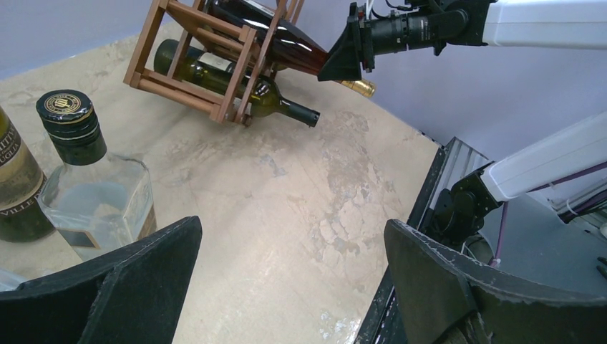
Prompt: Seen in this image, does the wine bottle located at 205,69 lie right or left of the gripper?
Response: Left.

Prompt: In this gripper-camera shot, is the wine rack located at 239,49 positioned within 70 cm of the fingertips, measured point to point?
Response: Yes.

